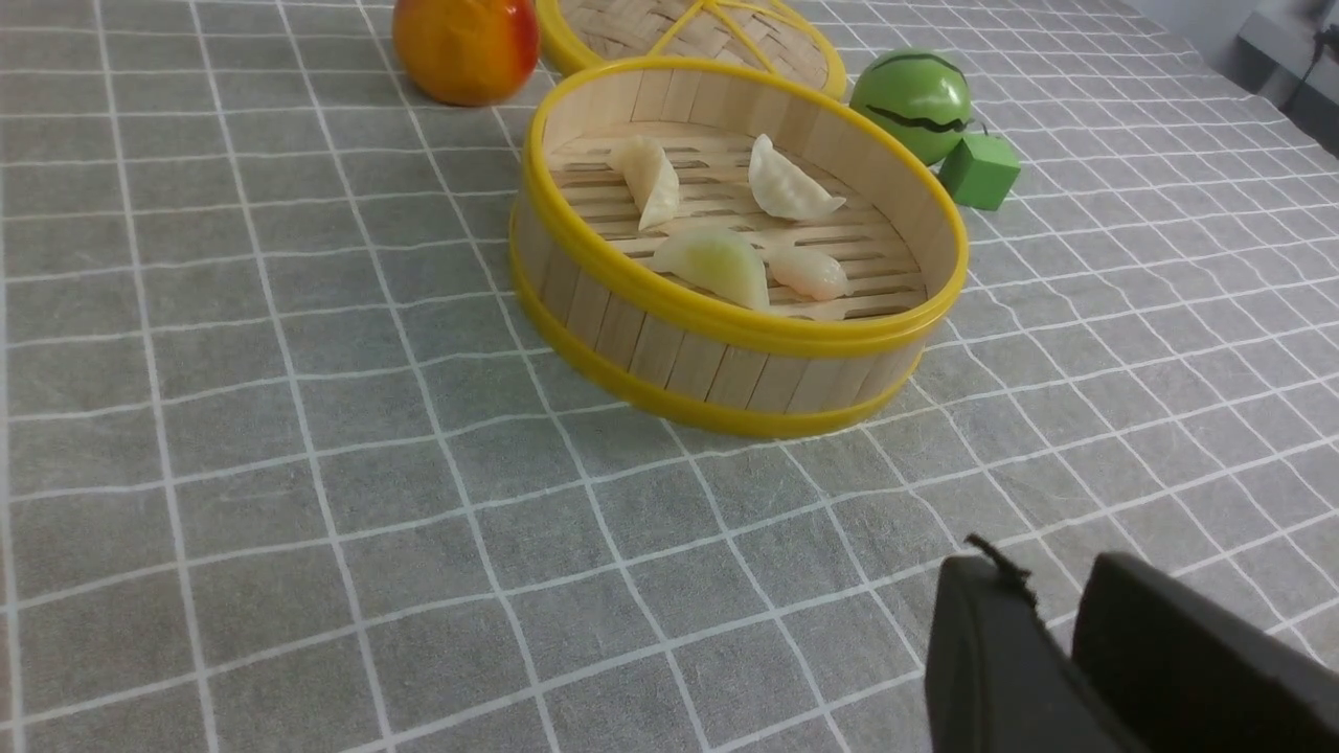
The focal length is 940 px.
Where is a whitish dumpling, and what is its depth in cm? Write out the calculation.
Pixel: (792, 197)
Endpoints: (750, 160), (819, 217)
Apparent size = √((819 - 750)² + (217 - 160)²) = 89 px
True size ≈ 4.6 cm
Depth = focal length × true size / apparent size = 940 × 4.6 / 89 = 48.6 cm
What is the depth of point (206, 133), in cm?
46.7
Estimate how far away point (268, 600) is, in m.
0.319
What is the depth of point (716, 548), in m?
0.391
